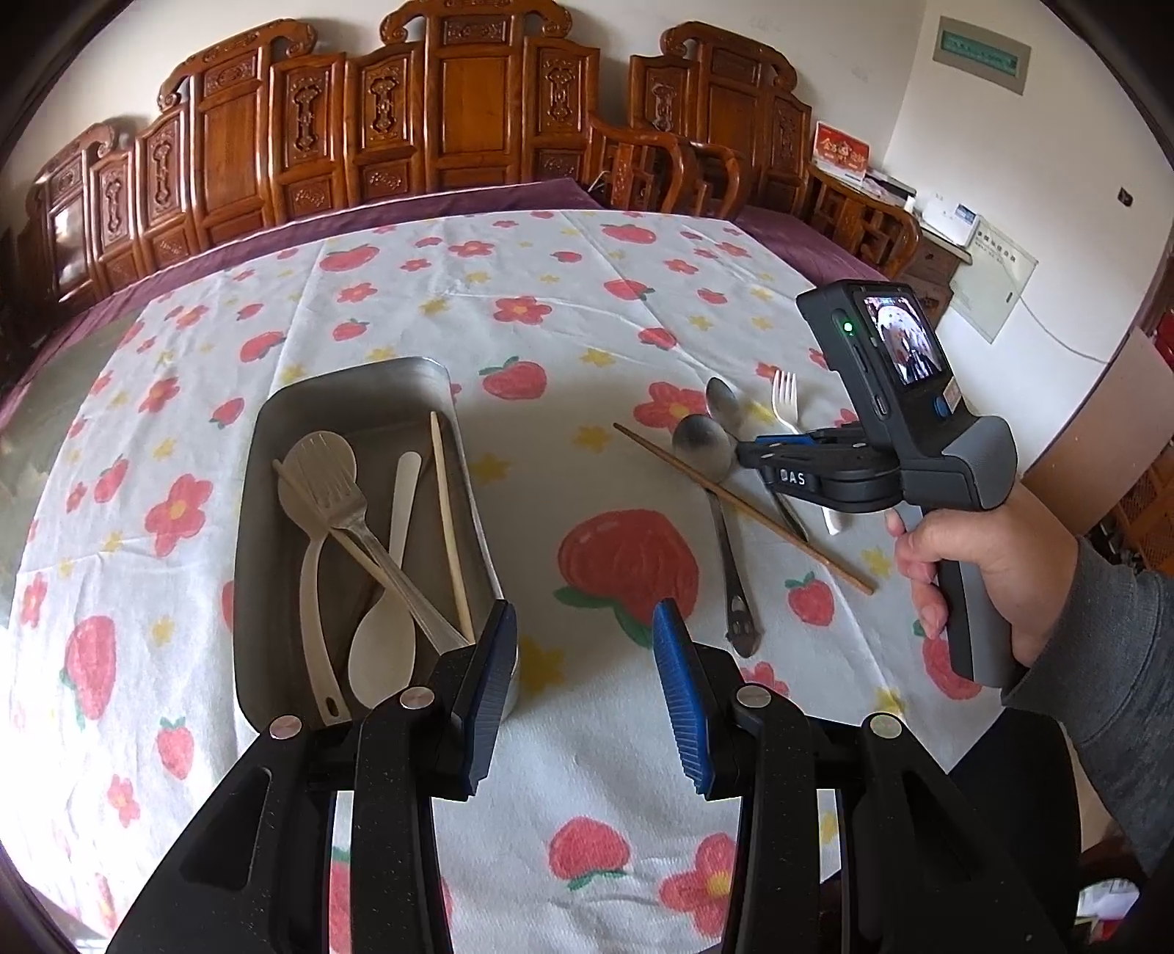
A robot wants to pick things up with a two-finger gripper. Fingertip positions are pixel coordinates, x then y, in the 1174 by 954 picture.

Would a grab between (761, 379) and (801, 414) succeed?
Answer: No

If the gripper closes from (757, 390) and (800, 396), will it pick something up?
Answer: Yes

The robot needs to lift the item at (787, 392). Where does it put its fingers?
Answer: [[760, 394], [803, 404]]

